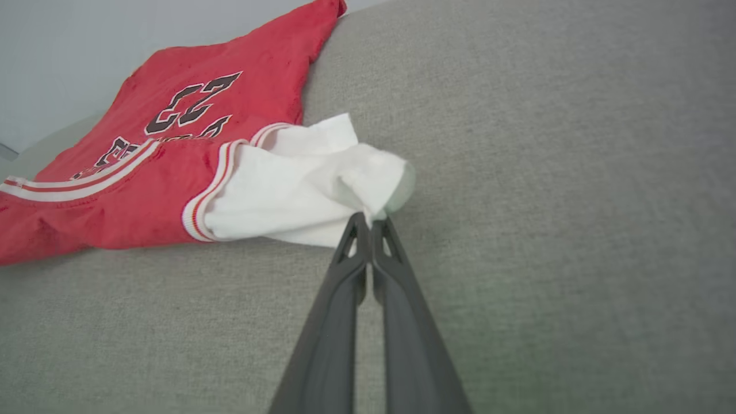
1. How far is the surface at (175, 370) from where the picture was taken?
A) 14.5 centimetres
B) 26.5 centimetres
A
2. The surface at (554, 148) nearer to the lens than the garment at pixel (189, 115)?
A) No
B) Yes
B
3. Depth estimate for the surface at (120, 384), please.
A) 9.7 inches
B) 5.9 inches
B
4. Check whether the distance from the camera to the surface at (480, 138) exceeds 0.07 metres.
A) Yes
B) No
A
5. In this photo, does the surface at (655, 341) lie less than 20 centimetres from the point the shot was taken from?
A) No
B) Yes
B
